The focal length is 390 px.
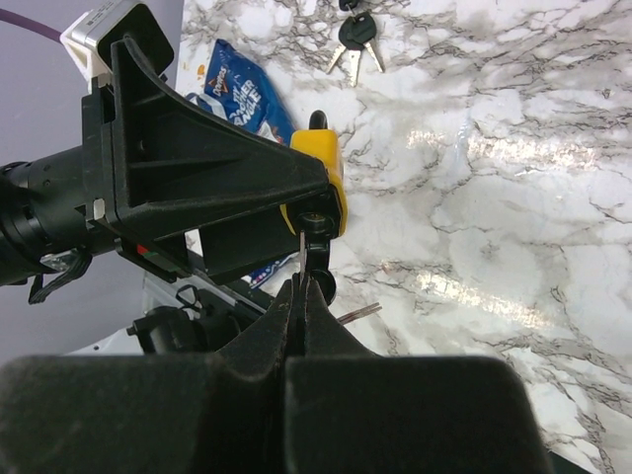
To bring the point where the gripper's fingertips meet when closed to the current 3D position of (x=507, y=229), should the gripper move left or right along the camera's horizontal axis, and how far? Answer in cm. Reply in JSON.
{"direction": "right", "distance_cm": 16.4}

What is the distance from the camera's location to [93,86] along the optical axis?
187mm

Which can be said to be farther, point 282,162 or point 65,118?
point 65,118

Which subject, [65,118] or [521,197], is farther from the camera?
[65,118]

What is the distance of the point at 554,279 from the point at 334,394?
0.327m

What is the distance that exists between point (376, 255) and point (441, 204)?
87 millimetres

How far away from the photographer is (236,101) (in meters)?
0.518

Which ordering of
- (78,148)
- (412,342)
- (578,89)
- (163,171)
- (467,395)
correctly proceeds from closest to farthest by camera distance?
(467,395) < (163,171) < (78,148) < (578,89) < (412,342)

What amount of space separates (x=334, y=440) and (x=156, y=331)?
0.479 metres

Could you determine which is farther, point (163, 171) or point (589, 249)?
point (589, 249)

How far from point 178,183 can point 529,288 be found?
283mm

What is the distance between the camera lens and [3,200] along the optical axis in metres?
0.178

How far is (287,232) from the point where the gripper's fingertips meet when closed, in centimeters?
6.5

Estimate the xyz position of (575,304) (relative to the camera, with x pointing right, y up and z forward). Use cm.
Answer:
(19.6, -5.0, 29.3)

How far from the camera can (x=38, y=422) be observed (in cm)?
3.1

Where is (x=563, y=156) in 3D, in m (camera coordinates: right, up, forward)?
(0.188, 0.063, 0.294)

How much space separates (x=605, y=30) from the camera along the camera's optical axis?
0.898 feet

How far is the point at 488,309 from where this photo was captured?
33.6 cm

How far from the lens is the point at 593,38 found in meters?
0.279

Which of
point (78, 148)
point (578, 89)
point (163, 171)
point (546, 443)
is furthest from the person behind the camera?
point (546, 443)

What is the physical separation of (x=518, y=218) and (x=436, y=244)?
75mm

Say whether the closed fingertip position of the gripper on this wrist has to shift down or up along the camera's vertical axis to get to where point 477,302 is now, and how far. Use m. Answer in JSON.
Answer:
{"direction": "down", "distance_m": 0.037}

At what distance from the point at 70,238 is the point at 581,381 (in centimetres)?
35.5

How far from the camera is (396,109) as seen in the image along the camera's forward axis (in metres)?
0.386

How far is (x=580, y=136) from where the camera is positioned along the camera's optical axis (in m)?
0.287

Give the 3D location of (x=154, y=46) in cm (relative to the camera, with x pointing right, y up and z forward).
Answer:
(-9.9, 11.6, 23.2)

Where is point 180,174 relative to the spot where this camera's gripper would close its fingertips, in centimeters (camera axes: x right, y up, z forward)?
(-5.2, 4.7, 1.5)
